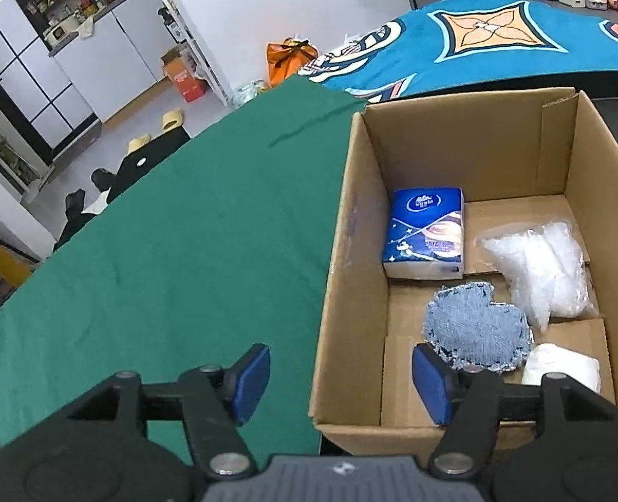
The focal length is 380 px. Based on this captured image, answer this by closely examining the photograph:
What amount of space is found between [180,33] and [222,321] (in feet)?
5.233

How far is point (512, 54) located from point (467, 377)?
475 mm

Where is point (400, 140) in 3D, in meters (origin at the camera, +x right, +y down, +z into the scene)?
(0.062, -0.076, 0.247)

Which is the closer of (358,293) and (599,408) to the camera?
(599,408)

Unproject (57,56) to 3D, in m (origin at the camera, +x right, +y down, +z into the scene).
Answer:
(-1.679, -1.267, 1.864)

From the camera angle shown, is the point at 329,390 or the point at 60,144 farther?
the point at 60,144

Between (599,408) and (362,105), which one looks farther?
(362,105)

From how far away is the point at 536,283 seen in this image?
0.184m

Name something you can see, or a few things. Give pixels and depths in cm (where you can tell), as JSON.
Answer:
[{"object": "blue tissue pack", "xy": [427, 231], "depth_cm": 24.0}, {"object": "clear plastic bag", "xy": [542, 267]}, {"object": "white wad", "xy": [563, 368]}, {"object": "green cloth", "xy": [167, 252], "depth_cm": 42.4}]

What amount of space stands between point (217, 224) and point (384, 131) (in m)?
0.232

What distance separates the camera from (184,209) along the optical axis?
0.461 m

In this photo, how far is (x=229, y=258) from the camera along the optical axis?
14.64 inches

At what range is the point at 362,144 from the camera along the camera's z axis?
0.233m

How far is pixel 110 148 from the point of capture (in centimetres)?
214.2

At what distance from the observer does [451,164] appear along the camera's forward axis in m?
0.252

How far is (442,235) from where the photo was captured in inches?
9.25

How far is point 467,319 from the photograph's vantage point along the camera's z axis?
0.636 feet

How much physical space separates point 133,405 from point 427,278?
0.661 ft
